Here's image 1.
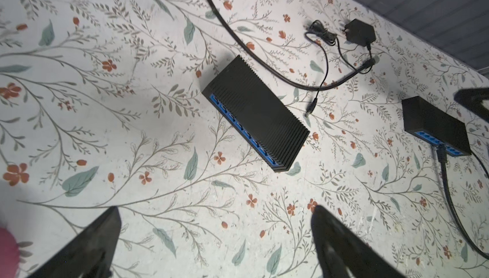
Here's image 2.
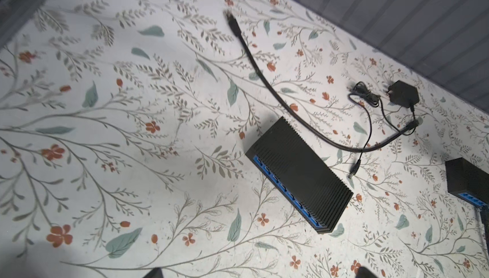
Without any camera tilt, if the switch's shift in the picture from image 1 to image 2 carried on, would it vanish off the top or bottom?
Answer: bottom
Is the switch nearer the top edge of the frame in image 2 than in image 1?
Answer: no
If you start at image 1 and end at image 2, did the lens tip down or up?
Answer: up
